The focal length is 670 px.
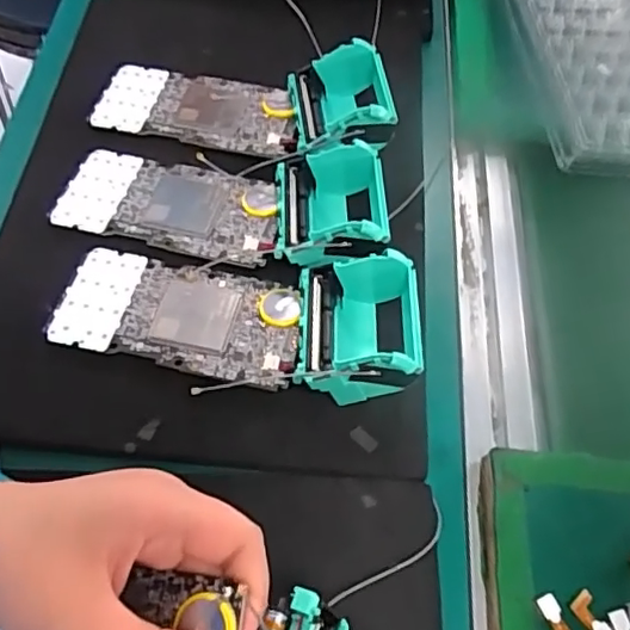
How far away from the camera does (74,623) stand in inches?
8.63

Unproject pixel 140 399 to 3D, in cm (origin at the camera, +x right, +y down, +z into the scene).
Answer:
(-8.9, 4.3, 34.0)

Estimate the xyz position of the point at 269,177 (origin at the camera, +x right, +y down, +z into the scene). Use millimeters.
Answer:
(-29, -86, 418)

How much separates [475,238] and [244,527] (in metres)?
0.268

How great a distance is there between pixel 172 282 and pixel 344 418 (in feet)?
0.402

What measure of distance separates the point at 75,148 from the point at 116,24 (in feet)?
0.450

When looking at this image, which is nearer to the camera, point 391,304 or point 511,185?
point 391,304

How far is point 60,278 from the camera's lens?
376 millimetres

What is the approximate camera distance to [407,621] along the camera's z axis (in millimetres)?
297

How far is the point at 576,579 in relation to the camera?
0.304 m

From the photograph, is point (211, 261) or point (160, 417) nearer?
point (160, 417)

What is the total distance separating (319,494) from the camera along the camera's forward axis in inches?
12.80

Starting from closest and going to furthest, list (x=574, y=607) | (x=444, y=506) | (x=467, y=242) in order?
1. (x=574, y=607)
2. (x=444, y=506)
3. (x=467, y=242)

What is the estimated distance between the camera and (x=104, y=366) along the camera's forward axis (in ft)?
1.142

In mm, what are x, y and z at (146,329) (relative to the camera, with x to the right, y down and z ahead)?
(-90, 8, 353)

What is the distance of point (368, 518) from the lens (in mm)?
319

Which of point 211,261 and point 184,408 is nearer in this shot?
point 184,408

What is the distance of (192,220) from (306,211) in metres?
0.067

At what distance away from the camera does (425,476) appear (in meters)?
0.335

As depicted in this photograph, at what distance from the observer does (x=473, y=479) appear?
1.131 ft

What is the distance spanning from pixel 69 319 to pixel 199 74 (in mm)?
212

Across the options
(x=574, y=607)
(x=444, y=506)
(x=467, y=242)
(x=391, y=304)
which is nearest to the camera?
(x=574, y=607)

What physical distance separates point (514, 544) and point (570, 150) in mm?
267
